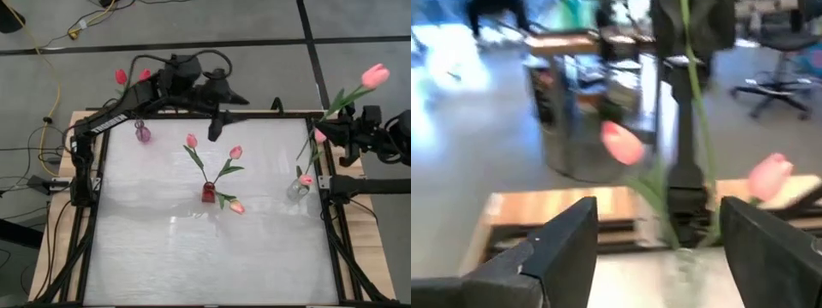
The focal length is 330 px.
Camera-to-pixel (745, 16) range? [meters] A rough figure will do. 0.3
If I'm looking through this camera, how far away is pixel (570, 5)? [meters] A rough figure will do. 2.1
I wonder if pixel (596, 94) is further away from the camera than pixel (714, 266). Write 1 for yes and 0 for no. 1
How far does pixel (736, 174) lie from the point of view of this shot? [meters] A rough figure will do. 2.0
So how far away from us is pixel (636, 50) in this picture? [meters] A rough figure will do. 0.3
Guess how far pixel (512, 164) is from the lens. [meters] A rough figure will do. 2.3
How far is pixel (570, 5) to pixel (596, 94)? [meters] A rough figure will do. 0.6
